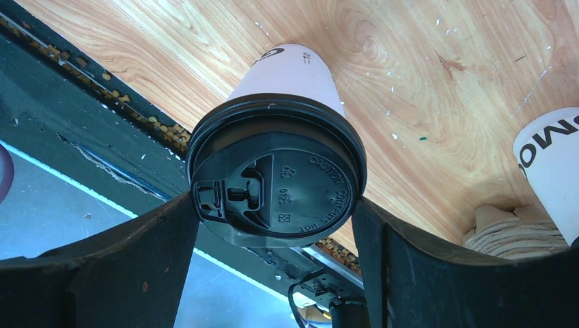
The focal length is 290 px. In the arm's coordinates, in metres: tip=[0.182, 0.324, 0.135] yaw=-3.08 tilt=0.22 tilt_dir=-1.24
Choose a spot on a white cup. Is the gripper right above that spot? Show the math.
White cup: at (545, 150)
Where the gripper would land: (274, 197)
Gap right in the image ≈ 0.196 m
Gap up in the image ≈ -0.024 m (measured in the arm's xy plane; from this camera angle, the point appears above the landing spot)
Image right, in the arm's axes = (cos(yaw), sin(yaw)) = (cos(-3.08), sin(-3.08)) = (-0.998, -0.062)
Image up, in the arm's axes = (-sin(yaw), cos(yaw)) = (0.062, -0.998)
Move = gap right * image right + gap up * image up = 0.196 * (-0.998, -0.062) + (-0.024) * (0.062, -0.998) = (-0.197, 0.012) m
Target = tip + move = (0.182, 0.324) + (-0.197, 0.012) = (-0.015, 0.336) m
Distance to move = sqrt((-0.197)^2 + 0.012^2) = 0.197 m
Lined up (within 0.02 m)? 0.197 >= 0.02, so no
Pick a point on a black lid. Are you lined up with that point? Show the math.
Black lid: at (276, 156)
Where the gripper would land: (274, 197)
Gap right in the image ≈ 0.003 m
Gap up in the image ≈ 0.038 m
Image right, in the arm's axes = (cos(yaw), sin(yaw)) = (cos(-3.08), sin(-3.08)) = (-0.998, -0.062)
Image up, in the arm's axes = (-sin(yaw), cos(yaw)) = (0.062, -0.998)
Move = gap right * image right + gap up * image up = 0.003 * (-0.998, -0.062) + 0.038 * (0.062, -0.998) = (-0.001, -0.038) m
Target = tip + move = (0.182, 0.324) + (-0.001, -0.038) = (0.181, 0.286) m
Distance to move = sqrt((-0.001)^2 + (-0.038)^2) = 0.038 m
Lined up (within 0.02 m)? 0.038 >= 0.02, so no
